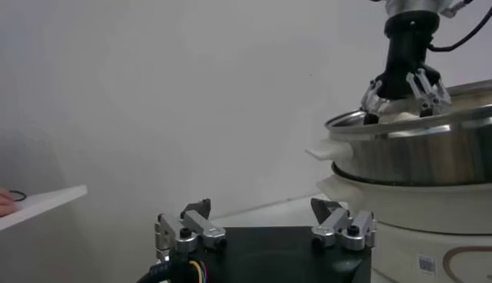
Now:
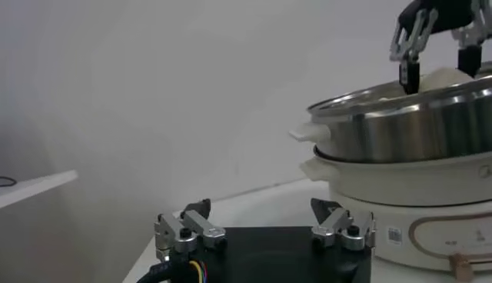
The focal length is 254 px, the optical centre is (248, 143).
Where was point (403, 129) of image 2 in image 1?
[433, 150]
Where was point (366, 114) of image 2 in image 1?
[390, 134]
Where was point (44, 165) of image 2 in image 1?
[54, 179]
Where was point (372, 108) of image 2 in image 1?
[397, 127]
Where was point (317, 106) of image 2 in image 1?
[335, 120]
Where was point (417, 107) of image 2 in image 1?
[448, 127]
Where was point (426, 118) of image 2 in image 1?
[459, 139]
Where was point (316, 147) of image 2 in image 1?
[335, 165]
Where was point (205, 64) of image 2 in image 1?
[217, 78]
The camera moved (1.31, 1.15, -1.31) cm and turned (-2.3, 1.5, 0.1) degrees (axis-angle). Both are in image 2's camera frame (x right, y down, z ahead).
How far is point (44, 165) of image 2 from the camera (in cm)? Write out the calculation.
Same point in image 1: (54, 179)
Lens distortion: small
Corrected for the turn = (54, 179) rotated by (2.3, -1.5, -0.1) degrees = (44, 170)
Parallax in y = 170 − 165 = 5 px, too small to triangulate
Depth ≈ 69.9 cm
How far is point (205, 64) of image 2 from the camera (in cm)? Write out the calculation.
Same point in image 1: (217, 78)
Lens distortion: small
Corrected for the turn = (217, 78) rotated by (2.3, -1.5, -0.1) degrees = (210, 67)
Parallax in x = 210 − 205 = 5 px, too small to triangulate
Depth ≈ 66.7 cm
